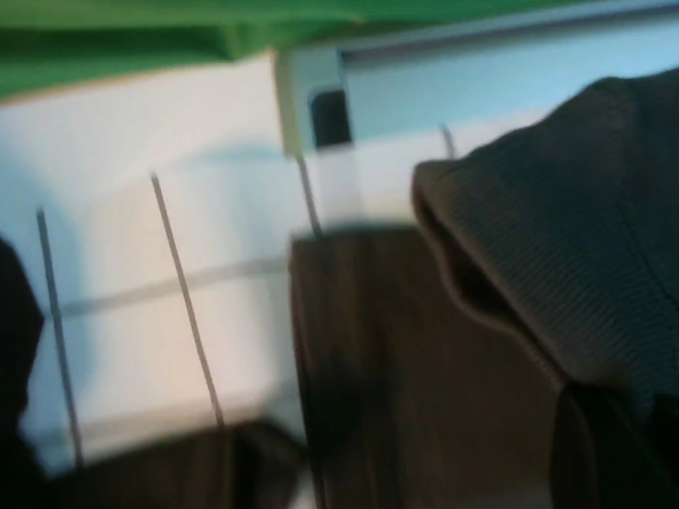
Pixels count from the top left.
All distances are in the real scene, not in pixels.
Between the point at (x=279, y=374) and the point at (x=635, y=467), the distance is 12.2 centimetres.
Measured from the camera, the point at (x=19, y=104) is 21.0 centimetres away.
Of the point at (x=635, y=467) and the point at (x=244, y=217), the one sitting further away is the point at (x=244, y=217).
